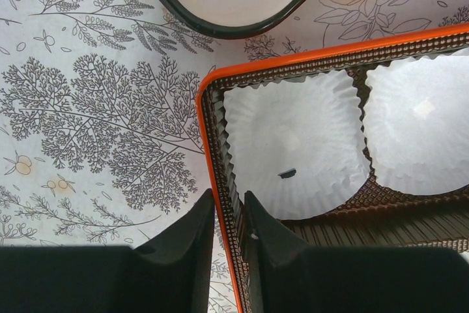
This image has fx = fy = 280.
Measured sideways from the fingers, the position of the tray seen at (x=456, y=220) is 136 millimetres right.
